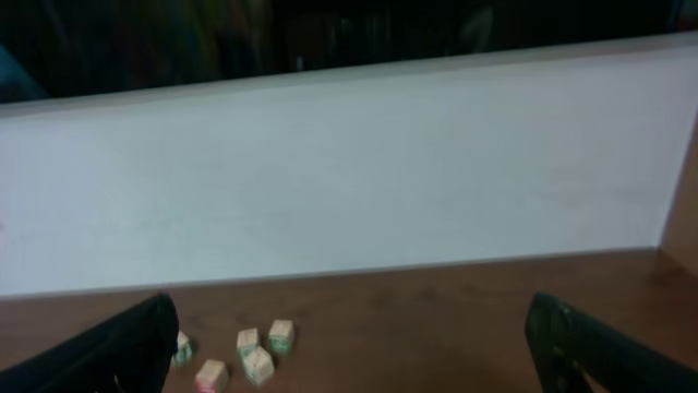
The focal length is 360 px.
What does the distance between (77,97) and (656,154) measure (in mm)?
1012

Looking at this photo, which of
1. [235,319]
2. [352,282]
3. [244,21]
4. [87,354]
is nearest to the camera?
[87,354]

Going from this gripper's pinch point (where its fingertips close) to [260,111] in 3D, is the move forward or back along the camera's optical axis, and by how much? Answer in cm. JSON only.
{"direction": "forward", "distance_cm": 47.6}

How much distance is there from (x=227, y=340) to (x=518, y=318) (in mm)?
473

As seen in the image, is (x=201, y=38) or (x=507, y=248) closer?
(x=201, y=38)

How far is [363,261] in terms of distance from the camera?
0.698 metres

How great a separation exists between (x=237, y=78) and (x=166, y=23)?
13.4 centimetres

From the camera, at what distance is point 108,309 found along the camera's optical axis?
26.86 inches

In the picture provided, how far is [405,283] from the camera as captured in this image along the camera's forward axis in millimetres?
666

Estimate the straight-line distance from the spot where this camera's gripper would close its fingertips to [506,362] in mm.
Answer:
496

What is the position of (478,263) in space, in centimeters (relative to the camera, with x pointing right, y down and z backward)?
(26.1, 13.5, -69.6)

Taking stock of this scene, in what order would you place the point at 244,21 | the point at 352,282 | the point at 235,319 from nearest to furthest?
the point at 244,21, the point at 235,319, the point at 352,282

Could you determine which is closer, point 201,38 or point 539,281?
point 201,38

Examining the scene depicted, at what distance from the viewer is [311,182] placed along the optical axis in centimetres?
62.2

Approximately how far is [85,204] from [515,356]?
29.94 inches

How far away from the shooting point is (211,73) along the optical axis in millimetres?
599

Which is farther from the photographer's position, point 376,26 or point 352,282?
point 352,282

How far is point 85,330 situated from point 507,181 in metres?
0.813

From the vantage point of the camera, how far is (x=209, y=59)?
59.0 cm

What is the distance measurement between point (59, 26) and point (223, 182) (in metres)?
0.354

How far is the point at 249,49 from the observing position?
58.7cm

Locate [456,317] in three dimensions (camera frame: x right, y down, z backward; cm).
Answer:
(18.1, 20.0, -57.7)

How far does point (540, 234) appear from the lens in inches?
26.78

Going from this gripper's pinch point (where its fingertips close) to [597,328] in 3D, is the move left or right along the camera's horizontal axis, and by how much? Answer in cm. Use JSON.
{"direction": "right", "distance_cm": 5.4}

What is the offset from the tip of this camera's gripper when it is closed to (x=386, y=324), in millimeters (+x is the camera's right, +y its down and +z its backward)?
(67, 177, -482)

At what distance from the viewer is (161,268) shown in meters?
0.695

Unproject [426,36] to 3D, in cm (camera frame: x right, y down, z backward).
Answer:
(13.6, -26.4, -58.9)
